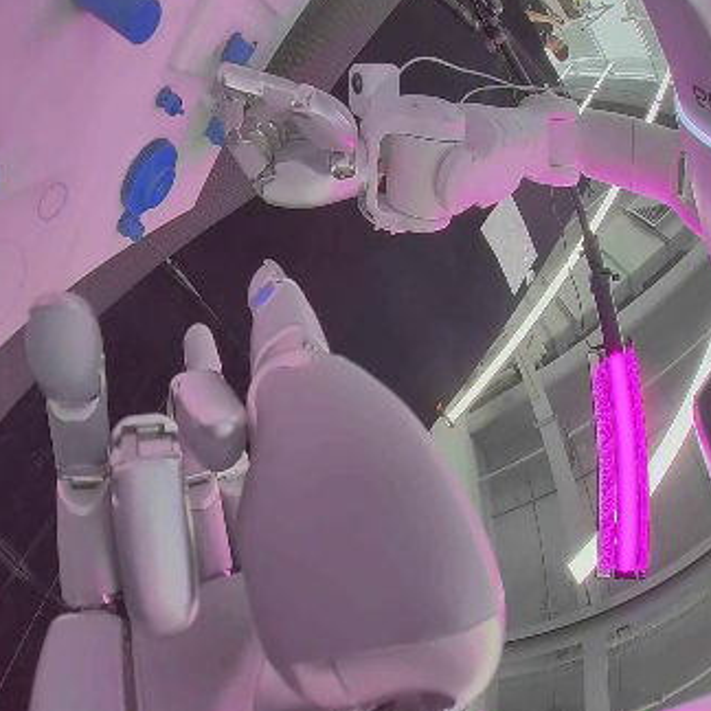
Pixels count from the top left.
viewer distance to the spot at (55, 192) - 4.3 inches
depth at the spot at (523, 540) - 100.5 inches
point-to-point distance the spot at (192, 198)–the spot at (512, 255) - 50.7 inches
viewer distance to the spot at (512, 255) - 48.4 inches
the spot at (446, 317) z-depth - 49.1 inches
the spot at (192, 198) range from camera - 13.5 inches
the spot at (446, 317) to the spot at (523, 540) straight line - 96.1 inches
